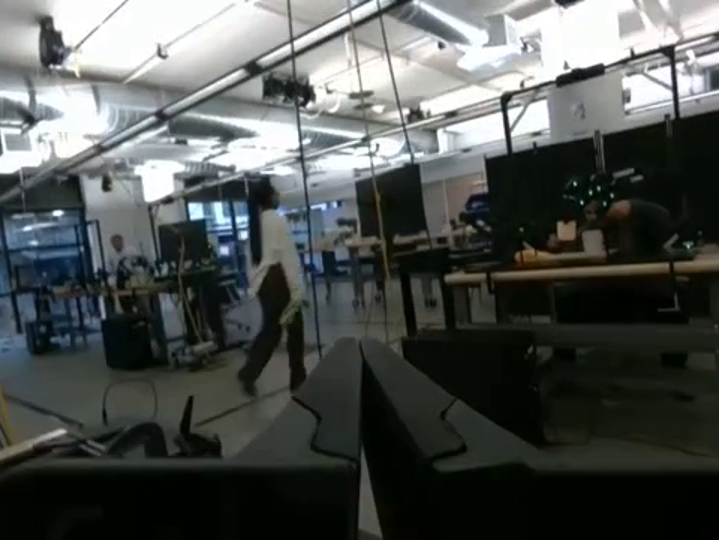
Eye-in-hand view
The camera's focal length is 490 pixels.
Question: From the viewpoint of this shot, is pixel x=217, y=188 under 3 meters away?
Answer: nope

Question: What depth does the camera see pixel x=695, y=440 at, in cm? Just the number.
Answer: 236.0

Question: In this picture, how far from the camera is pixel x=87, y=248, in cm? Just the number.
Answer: 567.2

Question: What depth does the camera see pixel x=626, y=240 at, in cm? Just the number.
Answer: 260.9

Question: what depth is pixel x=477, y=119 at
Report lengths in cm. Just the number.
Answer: 550.3

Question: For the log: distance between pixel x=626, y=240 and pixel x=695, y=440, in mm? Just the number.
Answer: 985

